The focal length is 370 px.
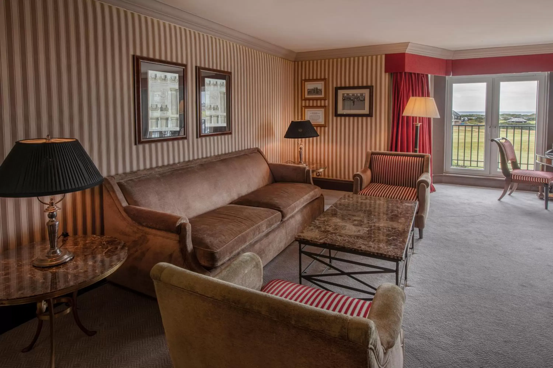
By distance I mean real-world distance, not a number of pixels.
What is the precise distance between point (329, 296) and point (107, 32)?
2.66 metres

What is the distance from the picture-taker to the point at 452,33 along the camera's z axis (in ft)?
15.9

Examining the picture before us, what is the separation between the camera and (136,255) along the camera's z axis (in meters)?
2.75

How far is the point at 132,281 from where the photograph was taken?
9.21 ft

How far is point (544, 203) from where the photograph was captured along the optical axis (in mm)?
5219

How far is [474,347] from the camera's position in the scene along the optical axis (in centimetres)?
223

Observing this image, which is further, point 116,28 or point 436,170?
point 436,170

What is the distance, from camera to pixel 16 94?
2.45 meters

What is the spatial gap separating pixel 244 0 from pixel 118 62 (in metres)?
1.23

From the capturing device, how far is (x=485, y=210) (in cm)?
521

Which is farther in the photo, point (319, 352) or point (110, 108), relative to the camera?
point (110, 108)

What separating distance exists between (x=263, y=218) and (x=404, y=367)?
1.68 meters

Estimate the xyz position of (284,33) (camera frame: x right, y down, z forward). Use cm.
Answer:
(10, -189, 470)

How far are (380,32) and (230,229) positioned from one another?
3371 millimetres

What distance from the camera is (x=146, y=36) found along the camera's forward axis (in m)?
3.37

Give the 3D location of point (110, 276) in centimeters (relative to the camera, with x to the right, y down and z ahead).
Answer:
(-132, 74, 298)

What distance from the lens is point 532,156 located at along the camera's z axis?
6.47 metres

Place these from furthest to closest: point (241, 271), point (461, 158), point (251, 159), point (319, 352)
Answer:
1. point (461, 158)
2. point (251, 159)
3. point (241, 271)
4. point (319, 352)

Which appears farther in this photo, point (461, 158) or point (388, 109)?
point (461, 158)

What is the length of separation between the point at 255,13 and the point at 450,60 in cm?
392

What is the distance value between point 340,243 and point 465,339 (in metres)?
0.95

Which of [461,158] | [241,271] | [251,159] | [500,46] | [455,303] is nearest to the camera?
[241,271]

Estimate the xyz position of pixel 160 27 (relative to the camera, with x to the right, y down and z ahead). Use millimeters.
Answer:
(-1089, -1469, 3508)
